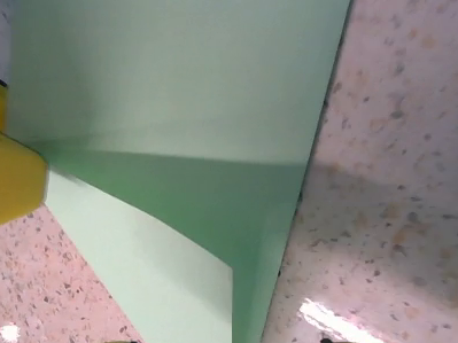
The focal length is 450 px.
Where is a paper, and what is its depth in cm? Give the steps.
Pixel: (175, 40)
Edges: (10, 108), (301, 183)
Apparent span = √((301 − 10)² + (183 − 108)²) = 301 px
Actual span ≈ 9.4 cm
Depth = focal length × actual span ÷ apparent span = 450 × 9.4 ÷ 301 = 14.1 cm
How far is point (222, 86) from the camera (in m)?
0.14
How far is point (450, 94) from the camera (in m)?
0.11
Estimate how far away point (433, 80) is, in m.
0.11
